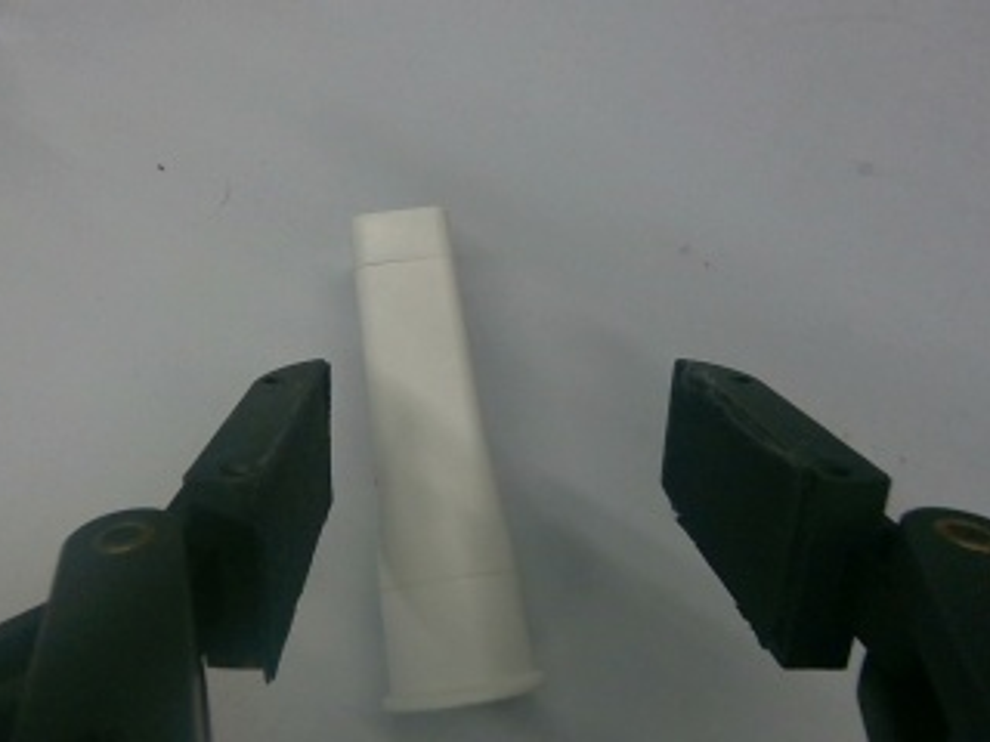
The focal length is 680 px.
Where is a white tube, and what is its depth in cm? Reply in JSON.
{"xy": [459, 656], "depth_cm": 10.0}
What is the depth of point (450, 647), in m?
0.101
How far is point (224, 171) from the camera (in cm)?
15.4
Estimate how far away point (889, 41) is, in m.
0.169
